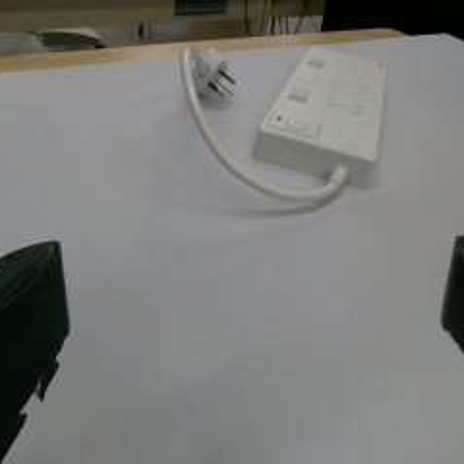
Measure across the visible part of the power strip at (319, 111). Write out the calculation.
Real size ≈ 8.4 cm
Edges: (276, 100), (379, 127)
Apparent size = √((379 − 276)² + (127 − 100)²) = 106 px
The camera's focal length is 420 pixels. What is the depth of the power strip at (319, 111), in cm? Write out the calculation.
Distance = focal length × real size ÷ apparent size = 420 × 8.4 ÷ 106 = 33.3 cm
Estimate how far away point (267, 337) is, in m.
0.203
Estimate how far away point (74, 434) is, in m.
0.161
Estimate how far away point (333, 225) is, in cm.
27.2
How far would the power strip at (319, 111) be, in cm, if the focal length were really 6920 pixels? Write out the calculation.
Distance = focal length × real size ÷ apparent size = 6920 × 8.4 ÷ 106 = 548.4 cm
